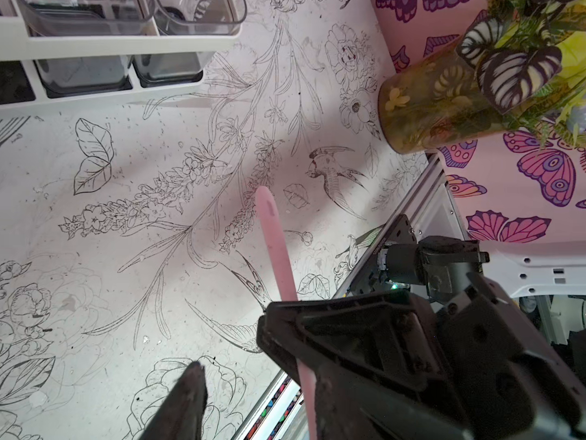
Where along the depth axis is the surface at (523, 86), counting from the camera in mm?
Answer: 312
Where along the depth axis is the surface at (288, 166), counting from the camera in mm?
Answer: 388
Where along the depth axis is the surface at (558, 218), counting from the camera in mm?
Answer: 593
Where along the depth axis is the surface at (240, 356), counting from the camera in mm?
Answer: 319
Where along the depth axis is the surface at (57, 222), counting from the camera in mm?
Answer: 214
Where along the depth axis is the surface at (552, 57), counting from the camera in mm?
Answer: 299
